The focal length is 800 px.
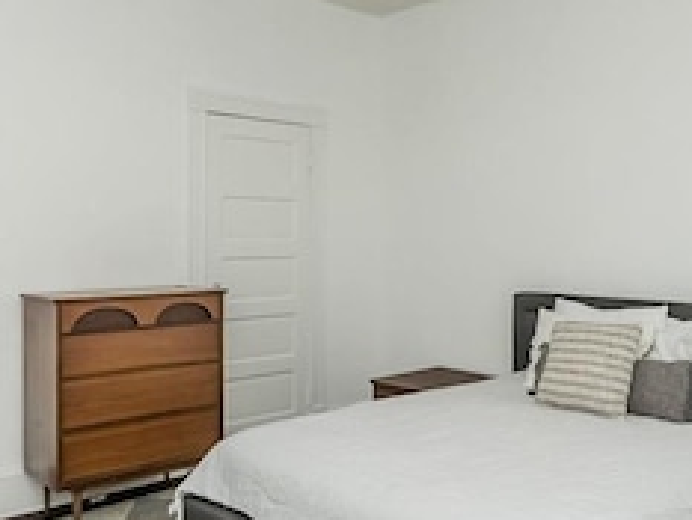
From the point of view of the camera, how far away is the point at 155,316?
3.74 metres

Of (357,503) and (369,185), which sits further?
(369,185)

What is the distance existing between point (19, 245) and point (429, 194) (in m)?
2.39

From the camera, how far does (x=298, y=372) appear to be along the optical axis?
494 cm

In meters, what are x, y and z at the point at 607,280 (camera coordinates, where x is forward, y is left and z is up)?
(4.00, -1.31, -0.10)

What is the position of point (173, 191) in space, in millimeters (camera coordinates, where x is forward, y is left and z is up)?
(4283, 916, 366)

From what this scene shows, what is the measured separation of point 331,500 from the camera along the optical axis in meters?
2.28

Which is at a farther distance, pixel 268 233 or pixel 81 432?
pixel 268 233

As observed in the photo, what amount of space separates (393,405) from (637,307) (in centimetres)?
129

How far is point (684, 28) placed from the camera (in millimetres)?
3682

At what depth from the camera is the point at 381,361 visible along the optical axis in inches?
208

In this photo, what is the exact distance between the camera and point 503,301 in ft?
14.9

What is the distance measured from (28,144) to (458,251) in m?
2.44

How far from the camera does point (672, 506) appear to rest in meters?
2.17

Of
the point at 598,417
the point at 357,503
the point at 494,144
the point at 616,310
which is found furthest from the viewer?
the point at 494,144

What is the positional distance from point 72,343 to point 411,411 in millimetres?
1484

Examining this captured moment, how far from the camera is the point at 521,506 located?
2.08 meters

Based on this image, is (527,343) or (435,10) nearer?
(527,343)

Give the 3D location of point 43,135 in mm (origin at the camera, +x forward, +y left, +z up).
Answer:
(3807, 1431, 591)

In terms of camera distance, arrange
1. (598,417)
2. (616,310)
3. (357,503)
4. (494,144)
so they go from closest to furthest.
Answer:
1. (357,503)
2. (598,417)
3. (616,310)
4. (494,144)

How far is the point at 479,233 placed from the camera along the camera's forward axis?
4.66 m

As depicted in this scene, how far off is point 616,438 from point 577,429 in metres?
0.16

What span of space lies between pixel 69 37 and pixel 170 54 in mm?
548
